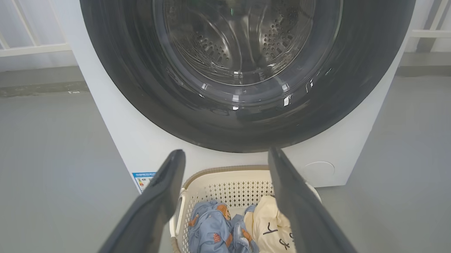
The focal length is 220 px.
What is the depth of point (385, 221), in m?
0.529
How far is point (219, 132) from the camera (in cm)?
42.2
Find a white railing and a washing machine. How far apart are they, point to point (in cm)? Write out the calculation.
White railing: at (38, 48), depth: about 104.8 cm
Washing machine: at (237, 56), depth: about 42.7 cm
Gap across the image: about 100.6 cm
Depth gap = 104.8 - 42.7 = 62.1 cm
Distance = sqrt(gap across the image^2 + depth gap^2) = sqrt(100.6^2 + 62.1^2) = 118.2 cm
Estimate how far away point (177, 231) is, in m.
0.416
